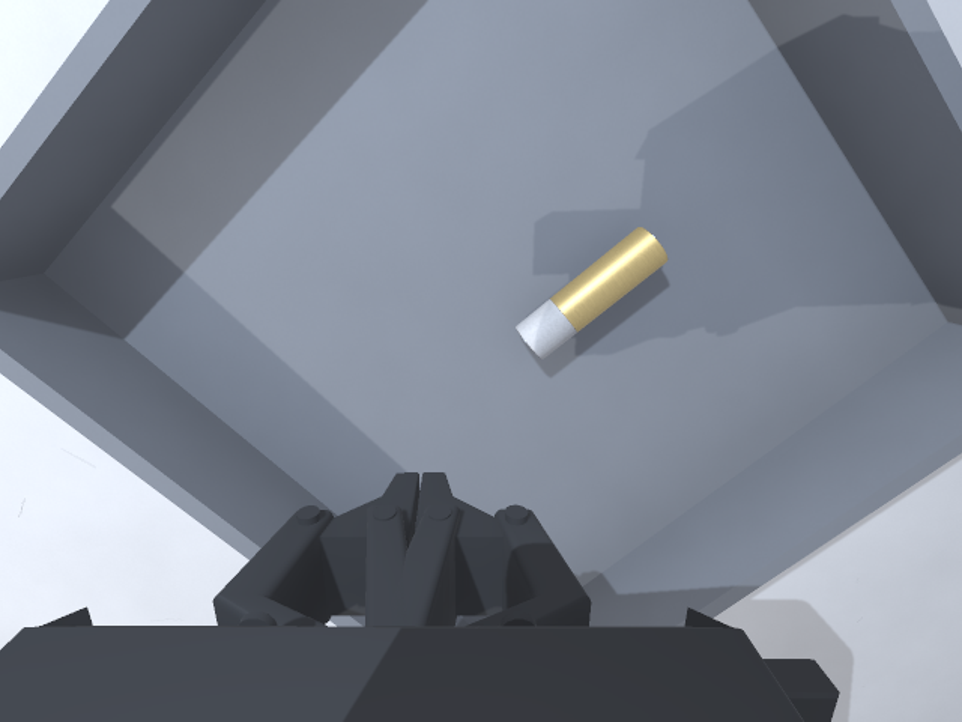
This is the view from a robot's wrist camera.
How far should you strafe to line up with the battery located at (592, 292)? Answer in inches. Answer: 2.0 in right
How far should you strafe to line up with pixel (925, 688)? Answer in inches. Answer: 9.1 in right
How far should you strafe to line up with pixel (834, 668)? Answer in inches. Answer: 7.2 in right
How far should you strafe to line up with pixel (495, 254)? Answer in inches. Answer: 0.8 in right
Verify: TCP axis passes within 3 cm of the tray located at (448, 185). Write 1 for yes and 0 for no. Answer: 0
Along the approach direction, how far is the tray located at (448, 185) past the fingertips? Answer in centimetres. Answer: 6.1 cm
